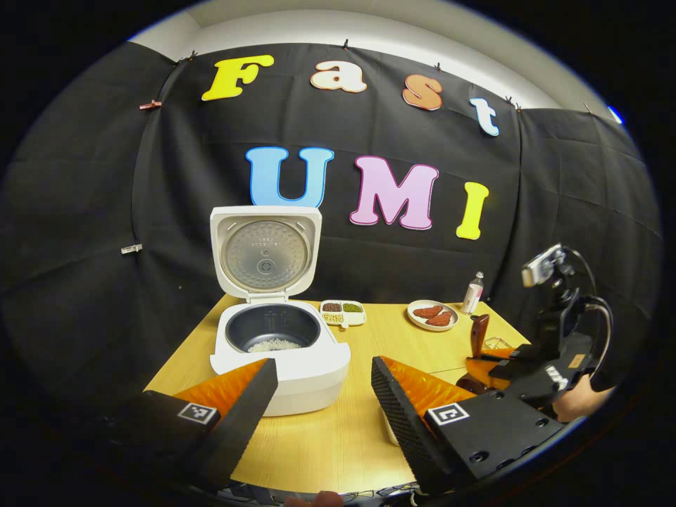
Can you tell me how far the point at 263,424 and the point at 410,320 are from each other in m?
0.610

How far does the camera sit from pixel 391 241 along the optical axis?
2.928 feet

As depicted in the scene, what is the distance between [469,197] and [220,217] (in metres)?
0.999

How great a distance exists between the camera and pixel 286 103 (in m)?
0.670

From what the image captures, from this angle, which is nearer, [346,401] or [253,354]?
[253,354]

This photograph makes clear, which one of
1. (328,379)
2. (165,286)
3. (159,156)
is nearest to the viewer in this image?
(328,379)

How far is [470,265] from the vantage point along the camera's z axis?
0.991 meters

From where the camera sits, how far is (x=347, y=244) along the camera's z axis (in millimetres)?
871

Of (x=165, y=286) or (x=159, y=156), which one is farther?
(x=165, y=286)

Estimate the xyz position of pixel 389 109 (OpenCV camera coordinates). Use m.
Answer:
(0.227, -0.669, 0.728)

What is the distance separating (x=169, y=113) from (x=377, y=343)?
51.34 inches

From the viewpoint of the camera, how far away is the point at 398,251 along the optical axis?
909 millimetres

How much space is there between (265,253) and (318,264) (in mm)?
406

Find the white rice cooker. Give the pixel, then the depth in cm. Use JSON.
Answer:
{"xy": [282, 355], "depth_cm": 30.7}

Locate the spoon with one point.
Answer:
(478,334)

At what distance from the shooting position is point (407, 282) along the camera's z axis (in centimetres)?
95.5

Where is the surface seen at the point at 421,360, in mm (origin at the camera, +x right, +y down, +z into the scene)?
(239, 335, 530)

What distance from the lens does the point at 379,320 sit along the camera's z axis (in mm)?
752

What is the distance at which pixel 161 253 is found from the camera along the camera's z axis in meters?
0.741
